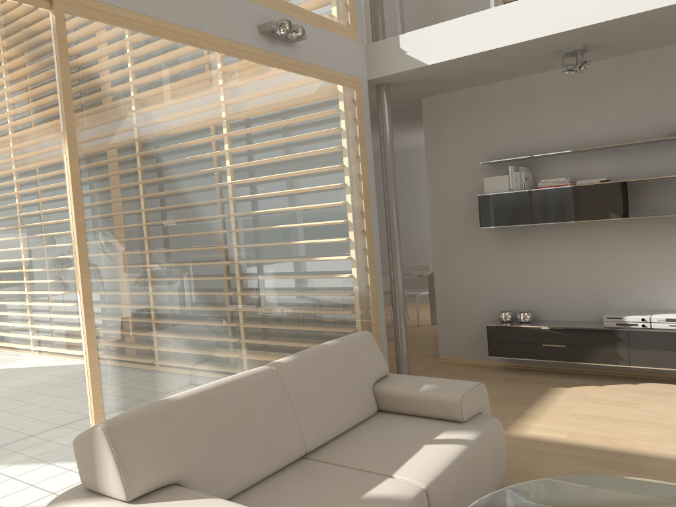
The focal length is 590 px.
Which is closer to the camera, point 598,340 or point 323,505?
point 323,505

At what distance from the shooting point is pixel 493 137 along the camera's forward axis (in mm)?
5548

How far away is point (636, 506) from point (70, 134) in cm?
288

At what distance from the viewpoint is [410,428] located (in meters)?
2.96

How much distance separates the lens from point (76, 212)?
282 cm

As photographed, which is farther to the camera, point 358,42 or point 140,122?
point 358,42

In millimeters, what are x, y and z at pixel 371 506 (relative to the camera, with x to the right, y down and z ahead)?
(124, 941, 2177)

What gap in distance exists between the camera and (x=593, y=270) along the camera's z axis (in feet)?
16.8

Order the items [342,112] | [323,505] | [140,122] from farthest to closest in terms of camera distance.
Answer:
1. [342,112]
2. [140,122]
3. [323,505]

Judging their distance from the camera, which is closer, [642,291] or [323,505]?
[323,505]

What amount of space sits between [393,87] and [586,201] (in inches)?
77.3

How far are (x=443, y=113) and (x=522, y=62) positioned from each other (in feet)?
3.65

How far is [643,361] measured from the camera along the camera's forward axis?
469cm

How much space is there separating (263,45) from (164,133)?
43.8 inches

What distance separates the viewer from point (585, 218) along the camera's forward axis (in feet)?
15.9

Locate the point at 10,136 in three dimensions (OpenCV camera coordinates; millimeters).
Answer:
(-1460, -520, 2614)

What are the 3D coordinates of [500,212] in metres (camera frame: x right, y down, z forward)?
(1.46, -0.37, 5.26)

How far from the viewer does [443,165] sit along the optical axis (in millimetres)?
5864

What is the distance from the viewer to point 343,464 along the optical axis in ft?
8.49

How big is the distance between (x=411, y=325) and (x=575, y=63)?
4322 mm

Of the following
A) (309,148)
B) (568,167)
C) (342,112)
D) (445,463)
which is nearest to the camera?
(445,463)

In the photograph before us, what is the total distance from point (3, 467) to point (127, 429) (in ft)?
2.89

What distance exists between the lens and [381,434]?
114 inches
